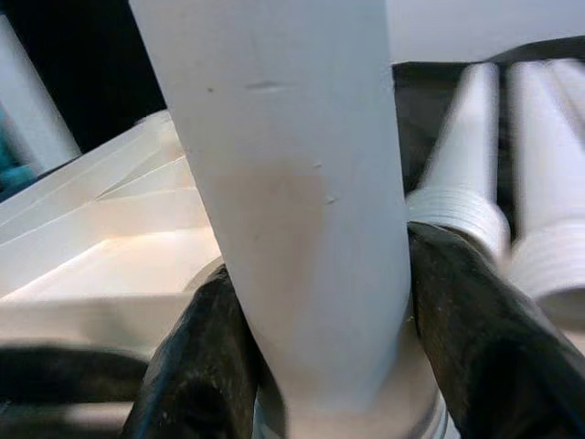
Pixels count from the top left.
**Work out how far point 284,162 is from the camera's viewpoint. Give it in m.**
0.055 metres from the camera.

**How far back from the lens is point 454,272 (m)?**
Roughly 0.066 metres from the viewpoint.

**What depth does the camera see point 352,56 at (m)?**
Estimated at 0.054 metres.

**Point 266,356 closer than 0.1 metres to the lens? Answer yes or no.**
yes

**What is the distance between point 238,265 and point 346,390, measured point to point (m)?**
Close to 0.033 metres.

